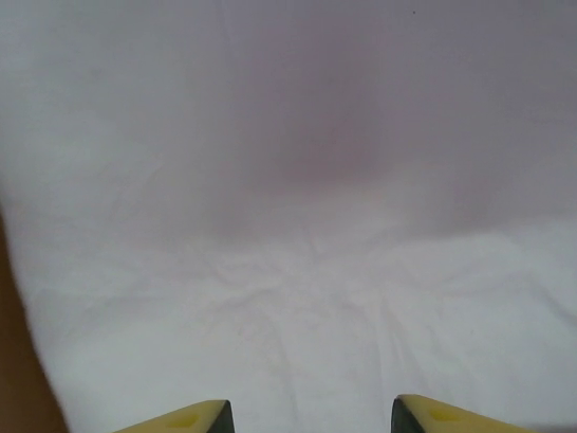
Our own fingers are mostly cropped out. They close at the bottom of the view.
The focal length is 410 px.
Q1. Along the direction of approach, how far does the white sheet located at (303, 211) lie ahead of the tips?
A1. 5 centimeters

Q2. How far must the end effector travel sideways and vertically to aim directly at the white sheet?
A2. 0 centimeters left, then 3 centimeters up

